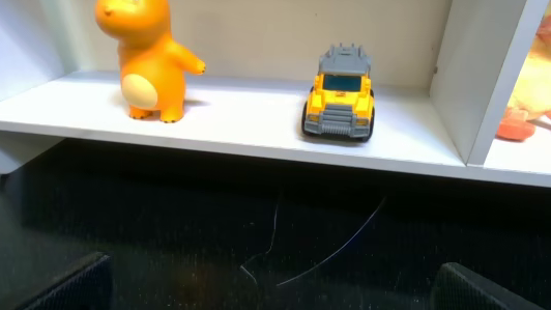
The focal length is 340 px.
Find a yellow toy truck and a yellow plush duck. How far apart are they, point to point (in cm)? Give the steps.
Yellow toy truck: at (340, 111), depth ≈ 28.0 cm
Yellow plush duck: at (540, 86), depth ≈ 29.7 cm
Gap in the image plane ≈ 18.5 cm
Depth gap = 29.7 − 28.0 = 1.7 cm
Straight-line distance = √(gap in the image plane² + depth gap²) = √(18.5² + 1.7²) = 18.6 cm
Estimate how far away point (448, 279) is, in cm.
8.1
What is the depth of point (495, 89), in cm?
23.7
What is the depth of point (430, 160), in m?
0.278
